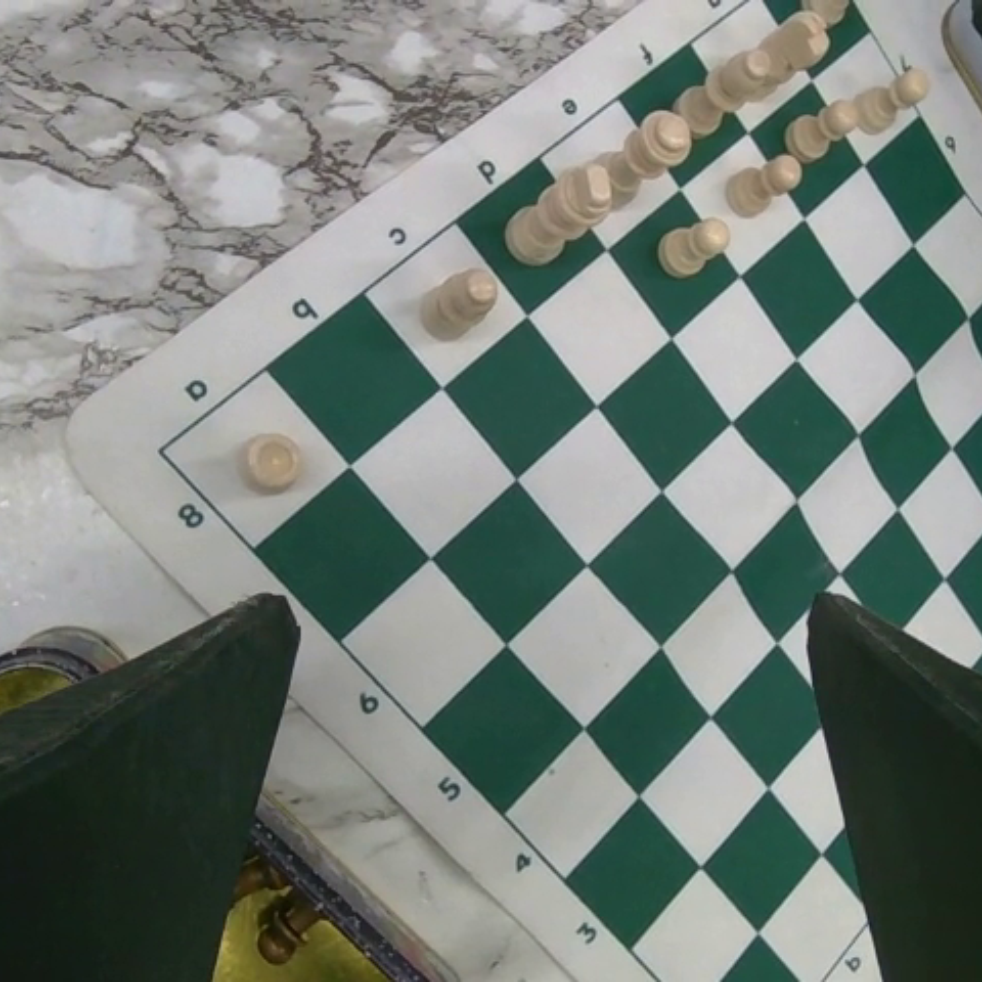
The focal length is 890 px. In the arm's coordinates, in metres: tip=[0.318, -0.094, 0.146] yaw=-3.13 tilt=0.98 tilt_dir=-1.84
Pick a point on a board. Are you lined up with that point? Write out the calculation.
Board: at (827, 418)
Where the gripper would land if lowered straight down: (399, 587)
Gap right in the image ≈ 0.158 m
Gap up in the image ≈ 0.060 m
Image right, in the arm's axes = (cos(yaw), sin(yaw)) = (cos(-3.13), sin(-3.13)) = (-1.000, -0.012)
Image up, in the arm's axes = (-sin(yaw), cos(yaw)) = (0.012, -1.000)
Move = gap right * image right + gap up * image up = 0.158 * (-1.000, -0.012) + 0.060 * (0.012, -1.000) = (-0.157, -0.062) m
Target = tip + move = (0.318, -0.094) + (-0.157, -0.062) = (0.161, -0.156) m
Length of the move = sqrt((-0.157)^2 + (-0.062)^2) = 0.169 m
Lined up (within 0.02 m)? 0.169 >= 0.02, so no
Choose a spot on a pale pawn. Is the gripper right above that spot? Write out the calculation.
Pale pawn: at (760, 183)
Where the gripper would land if lowered straight down: (399, 587)
Gap right in the image ≈ 0.118 m
Gap up in the image ≈ 0.137 m
Image right, in the arm's axes = (cos(yaw), sin(yaw)) = (cos(-3.13), sin(-3.13)) = (-1.000, -0.012)
Image up, in the arm's axes = (-sin(yaw), cos(yaw)) = (0.012, -1.000)
Move = gap right * image right + gap up * image up = 0.118 * (-1.000, -0.012) + 0.137 * (0.012, -1.000) = (-0.116, -0.138) m
Target = tip + move = (0.318, -0.094) + (-0.116, -0.138) = (0.202, -0.232) m
Length of the move = sqrt((-0.116)^2 + (-0.138)^2) = 0.180 m
Lined up (within 0.02 m)? 0.180 >= 0.02, so no
